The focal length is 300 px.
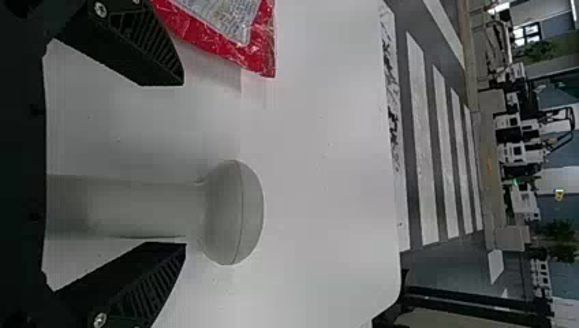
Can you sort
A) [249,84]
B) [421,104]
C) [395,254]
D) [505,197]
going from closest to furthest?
[249,84], [395,254], [421,104], [505,197]

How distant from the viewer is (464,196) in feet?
14.473

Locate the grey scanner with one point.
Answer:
(232, 211)

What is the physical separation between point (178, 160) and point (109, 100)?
2.37 inches

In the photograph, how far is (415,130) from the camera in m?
3.015

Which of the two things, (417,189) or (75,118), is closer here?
(75,118)

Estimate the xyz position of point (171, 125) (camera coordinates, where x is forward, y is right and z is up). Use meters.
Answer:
(0.225, -0.093, 0.029)

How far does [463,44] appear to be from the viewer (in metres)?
5.863

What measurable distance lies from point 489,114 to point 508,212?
3080 millimetres

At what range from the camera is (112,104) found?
0.640ft

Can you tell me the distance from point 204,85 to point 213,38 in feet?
0.129

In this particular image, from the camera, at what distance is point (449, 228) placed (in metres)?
3.586

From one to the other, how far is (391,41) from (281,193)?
288.2 cm

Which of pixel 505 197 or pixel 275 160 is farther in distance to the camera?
pixel 505 197

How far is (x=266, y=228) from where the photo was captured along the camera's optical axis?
286 millimetres

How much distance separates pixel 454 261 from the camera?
356.8cm

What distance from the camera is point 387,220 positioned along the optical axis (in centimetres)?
48.4

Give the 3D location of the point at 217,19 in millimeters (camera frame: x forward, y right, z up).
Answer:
(227, -59, 110)
